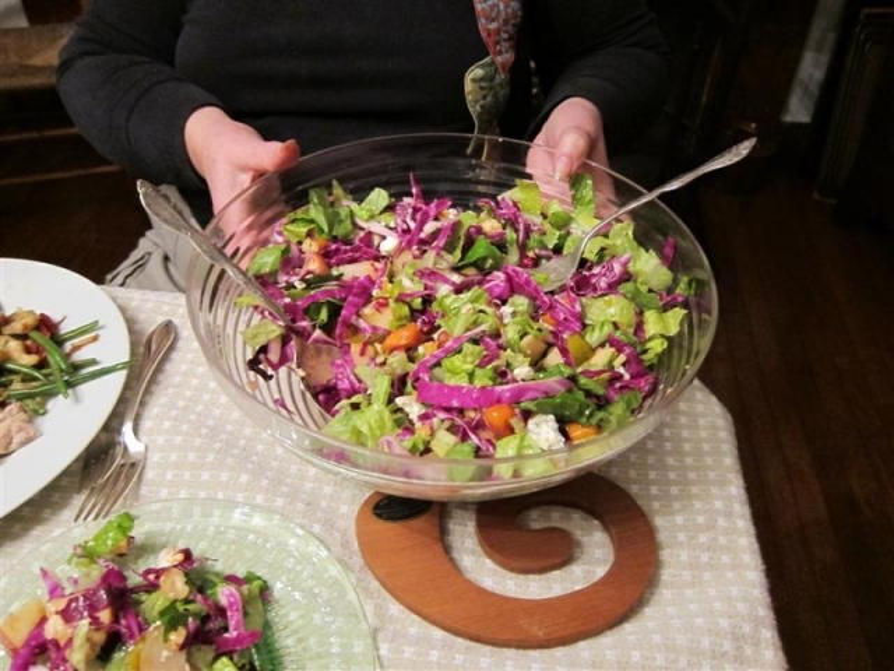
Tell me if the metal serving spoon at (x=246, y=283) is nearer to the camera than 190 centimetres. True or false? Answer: True
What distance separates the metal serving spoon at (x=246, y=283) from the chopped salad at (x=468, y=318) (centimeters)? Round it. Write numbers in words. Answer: Fourteen centimetres
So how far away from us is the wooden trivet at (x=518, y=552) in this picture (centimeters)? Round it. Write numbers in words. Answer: Eighty centimetres
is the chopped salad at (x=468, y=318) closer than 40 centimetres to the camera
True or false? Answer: False
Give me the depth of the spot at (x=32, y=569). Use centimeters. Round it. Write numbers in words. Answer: Seventy-seven centimetres
